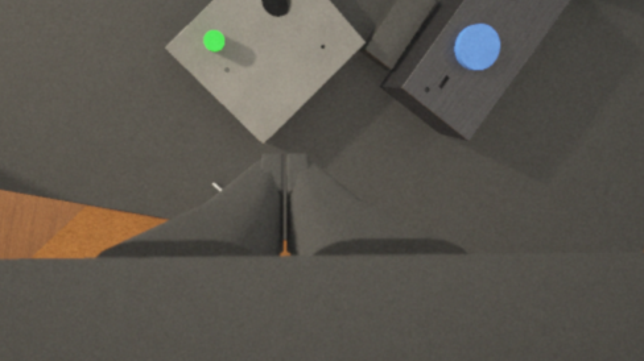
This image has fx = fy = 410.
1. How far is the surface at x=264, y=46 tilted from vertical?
~90°
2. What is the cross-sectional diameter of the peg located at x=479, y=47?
~0.039 m
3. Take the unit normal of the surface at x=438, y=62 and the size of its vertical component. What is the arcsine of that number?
~90°
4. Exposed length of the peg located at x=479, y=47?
~0.007 m
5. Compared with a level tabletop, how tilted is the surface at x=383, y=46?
~0°
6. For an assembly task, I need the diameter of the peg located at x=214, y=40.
~0.016 m
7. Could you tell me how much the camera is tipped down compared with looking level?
~71°
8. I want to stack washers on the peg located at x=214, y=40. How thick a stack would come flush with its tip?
~0.012 m
